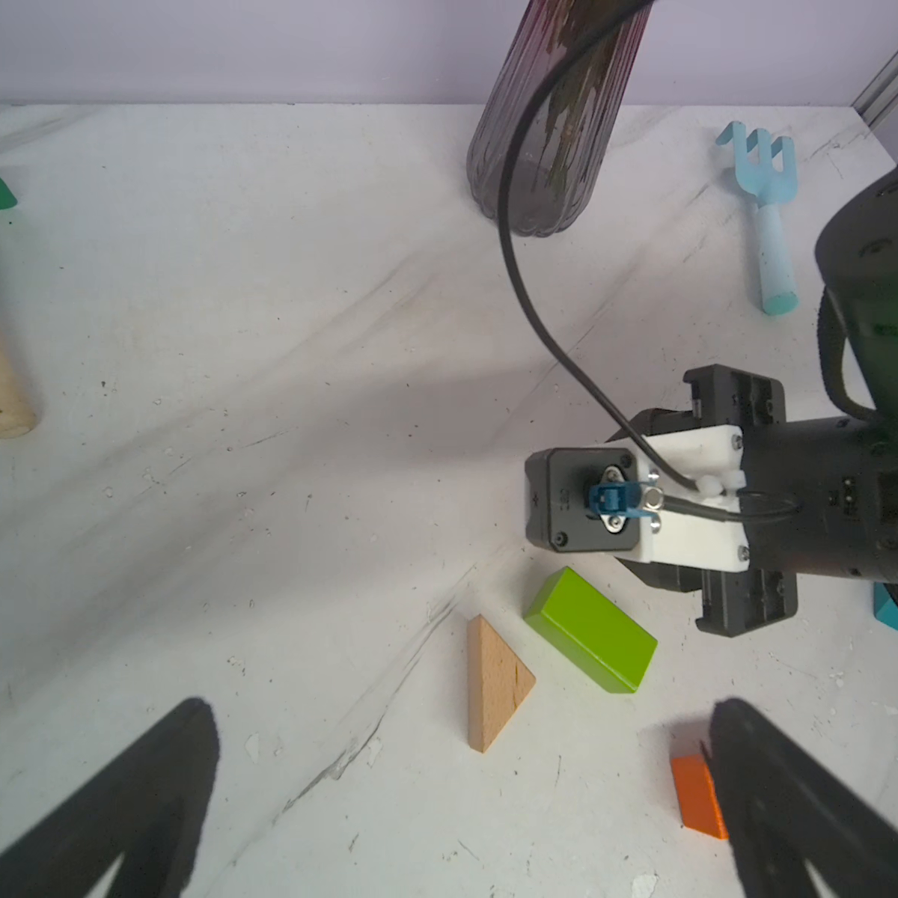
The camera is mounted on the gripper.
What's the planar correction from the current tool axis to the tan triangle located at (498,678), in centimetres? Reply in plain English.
Move 1.4 centimetres to the right and 11.7 centimetres down.

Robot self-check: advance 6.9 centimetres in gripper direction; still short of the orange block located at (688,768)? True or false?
True

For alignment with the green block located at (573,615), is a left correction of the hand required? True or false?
False

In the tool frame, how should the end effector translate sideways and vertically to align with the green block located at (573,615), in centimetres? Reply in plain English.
Aligning the claw with the green block located at (573,615) in the gripper's own frame takes 5.4 centimetres to the right and 10.6 centimetres down.

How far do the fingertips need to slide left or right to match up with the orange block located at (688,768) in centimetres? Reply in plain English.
It comes to 11.5 centimetres to the right.

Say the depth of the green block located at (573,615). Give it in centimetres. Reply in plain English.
Close to 26.3 centimetres.

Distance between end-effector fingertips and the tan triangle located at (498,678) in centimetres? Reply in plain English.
Around 15.9 centimetres, I'd say.

